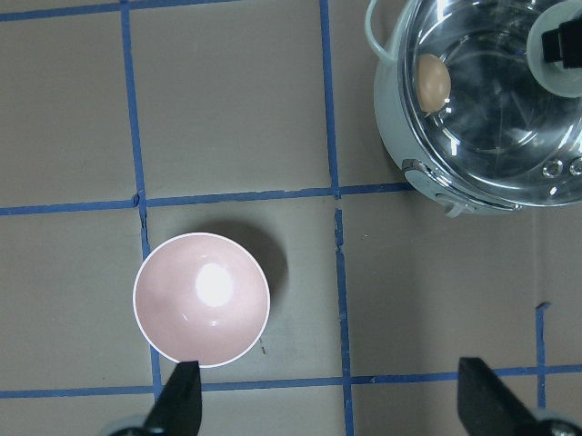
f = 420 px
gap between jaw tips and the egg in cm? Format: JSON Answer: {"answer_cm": 35.8}
